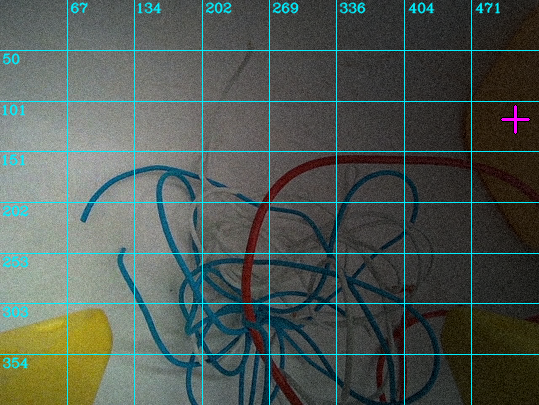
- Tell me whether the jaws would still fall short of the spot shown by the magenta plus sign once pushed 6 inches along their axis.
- No.
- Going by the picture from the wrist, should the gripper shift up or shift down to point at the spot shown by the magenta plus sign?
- Move the hand up.
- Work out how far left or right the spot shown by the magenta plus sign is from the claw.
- It comes to 5.6 inches to the right.
